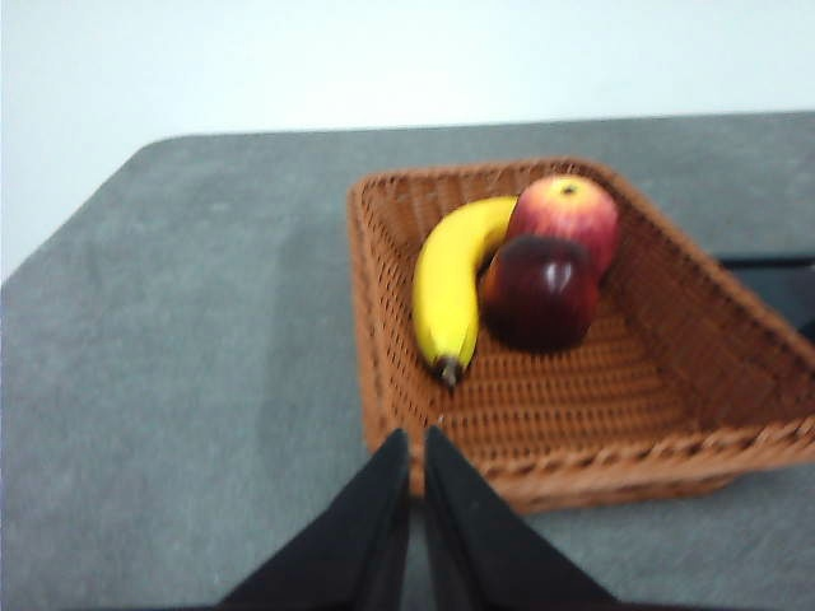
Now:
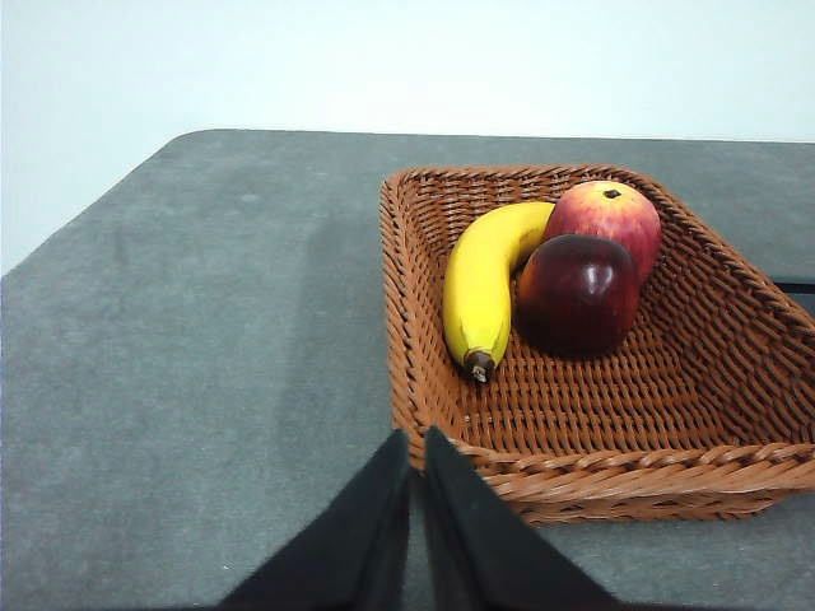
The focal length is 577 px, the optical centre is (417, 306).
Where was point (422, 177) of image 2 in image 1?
[386, 181]
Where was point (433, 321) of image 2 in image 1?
[404, 326]
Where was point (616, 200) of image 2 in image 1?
[573, 197]
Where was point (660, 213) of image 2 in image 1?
[618, 202]
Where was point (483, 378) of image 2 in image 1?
[453, 380]
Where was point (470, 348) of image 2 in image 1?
[439, 351]
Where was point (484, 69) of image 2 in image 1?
[446, 60]
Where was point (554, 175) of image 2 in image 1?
[516, 168]
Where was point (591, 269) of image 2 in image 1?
[551, 268]
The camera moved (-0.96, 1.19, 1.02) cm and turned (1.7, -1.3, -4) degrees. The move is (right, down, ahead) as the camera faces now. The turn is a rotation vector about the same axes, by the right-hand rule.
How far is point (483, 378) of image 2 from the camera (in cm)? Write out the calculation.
Same point in image 1: (453, 380)
Lens distortion: small
Corrected for the turn = (453, 380) rotated by (-1.7, 1.3, 4) degrees = (460, 400)
Shift in x = 460 - 483 = -23 px
Pixels from centre = 460 - 417 = 43 px
Depth = (focal length × move right - pixels from centre × move ahead) / shift = (577 × (-0.96) - 43 × 1.02) / (-23) = (-553.92 - 43.86) / (-23) = -597.78 / (-23) = 26.0 cm
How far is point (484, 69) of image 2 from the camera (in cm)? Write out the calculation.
Same point in image 1: (446, 60)
Lens distortion: small
Corrected for the turn = (446, 60) rotated by (-1.7, 1.3, 4) degrees = (475, 83)
Shift in y = 83 - 69 = 14 px
Pixels from centre = 83 - 306 = -223 px
Depth = (focal length × move down - pixels from centre × move ahead) / shift = (577 × 1.19 - (-223) × 1.02) / 14 = (686.63 - (-227.46)) / 14 = 914.09 / 14 = 65.3 cm
